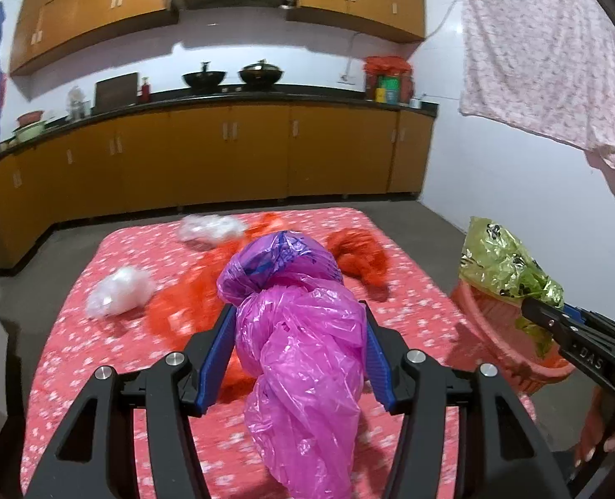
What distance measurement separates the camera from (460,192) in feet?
5.244

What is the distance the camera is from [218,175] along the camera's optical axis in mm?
1507

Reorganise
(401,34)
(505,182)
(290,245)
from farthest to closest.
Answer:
(401,34)
(505,182)
(290,245)

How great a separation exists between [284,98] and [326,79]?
74.1 cm

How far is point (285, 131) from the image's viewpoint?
1481 mm

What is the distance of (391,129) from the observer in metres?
1.644

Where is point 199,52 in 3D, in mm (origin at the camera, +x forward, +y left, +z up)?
(1416, 809, 1507)

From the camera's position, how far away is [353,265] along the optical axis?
34.1 cm

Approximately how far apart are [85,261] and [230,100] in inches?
49.58

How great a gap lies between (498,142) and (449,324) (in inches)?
61.13

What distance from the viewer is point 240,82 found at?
1.637 metres

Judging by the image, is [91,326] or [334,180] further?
[334,180]

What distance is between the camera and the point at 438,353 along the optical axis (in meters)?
0.244

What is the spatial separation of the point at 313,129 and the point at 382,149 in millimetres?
538

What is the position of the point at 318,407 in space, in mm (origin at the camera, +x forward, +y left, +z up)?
(75, -4, -53)

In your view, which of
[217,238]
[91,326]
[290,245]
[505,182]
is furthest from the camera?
[505,182]

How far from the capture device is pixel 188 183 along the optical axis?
147.2 centimetres

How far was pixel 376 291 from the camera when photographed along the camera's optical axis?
0.331 meters

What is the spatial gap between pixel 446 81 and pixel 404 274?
192.1 centimetres

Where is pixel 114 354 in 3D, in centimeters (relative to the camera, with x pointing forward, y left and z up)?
(20.3, 20.6, -11.6)

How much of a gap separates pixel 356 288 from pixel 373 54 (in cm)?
235.1

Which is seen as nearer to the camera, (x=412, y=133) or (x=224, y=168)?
(x=224, y=168)

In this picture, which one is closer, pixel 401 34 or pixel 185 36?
pixel 185 36
